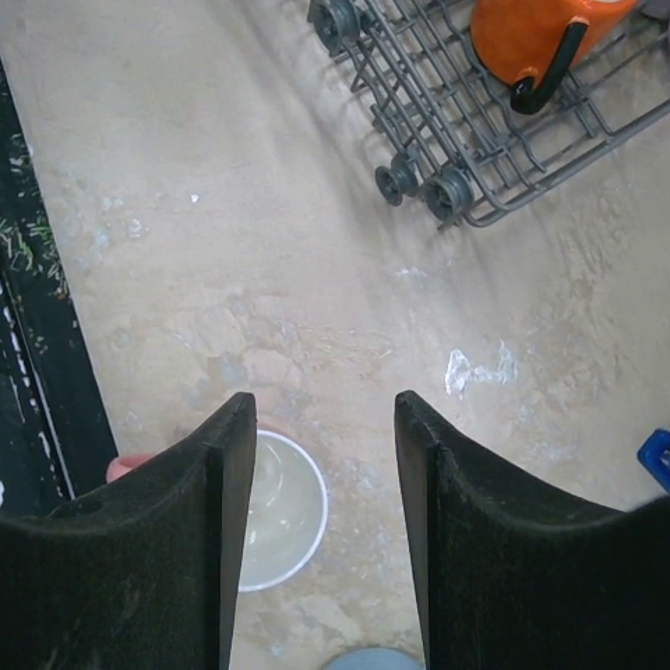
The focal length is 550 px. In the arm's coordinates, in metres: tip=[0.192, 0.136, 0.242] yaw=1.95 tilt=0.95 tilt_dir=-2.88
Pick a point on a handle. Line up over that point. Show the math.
Handle: pixel (529, 98)
Where the gripper would land: (274, 382)
Error right in the image ≈ 0.171 m
Error up in the image ≈ 0.194 m
Image right, in the arm's axes = (cos(yaw), sin(yaw)) = (cos(1.95), sin(1.95)) = (-0.370, 0.929)
Image up, in the arm's axes = (-sin(yaw), cos(yaw)) = (-0.929, -0.370)
Move = error right × image right + error up × image up = 0.171 × (-0.370, 0.929) + 0.194 × (-0.929, -0.370) = (-0.243, 0.087) m
Goal = tip + move = (0.192, 0.136) + (-0.243, 0.087) = (-0.051, 0.223) m
Length of the move = √((-0.243)² + 0.087²) = 0.258 m
Lined up before the move (within 0.02 m)? 0.258 ≥ 0.02, so no
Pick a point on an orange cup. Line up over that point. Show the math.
Orange cup: pixel (525, 41)
Where the gripper would land: (274, 382)
Error right in the image ≈ 0.165 m
Error up in the image ≈ 0.231 m
Image right, in the arm's axes = (cos(yaw), sin(yaw)) = (cos(1.95), sin(1.95)) = (-0.370, 0.929)
Image up, in the arm's axes = (-sin(yaw), cos(yaw)) = (-0.929, -0.370)
Move = error right × image right + error up × image up = 0.165 × (-0.370, 0.929) + 0.231 × (-0.929, -0.370) = (-0.276, 0.068) m
Goal = tip + move = (0.192, 0.136) + (-0.276, 0.068) = (-0.084, 0.204) m
Length of the move = √((-0.276)² + 0.068²) = 0.284 m
Lined up before the move (within 0.02 m)? 0.284 ≥ 0.02, so no
